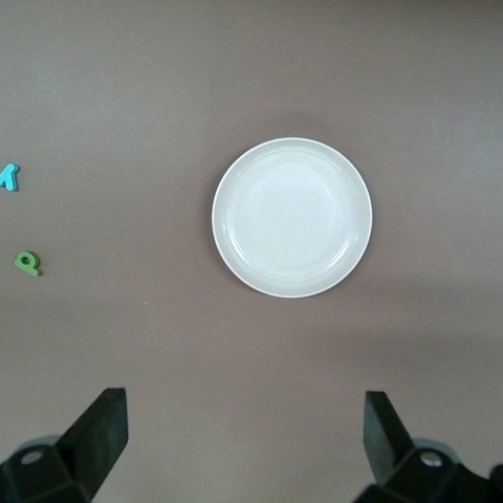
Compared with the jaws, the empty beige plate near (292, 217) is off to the right.
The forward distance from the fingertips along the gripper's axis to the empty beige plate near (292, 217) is 365 mm.
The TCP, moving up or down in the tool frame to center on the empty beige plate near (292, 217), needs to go 64 mm up.
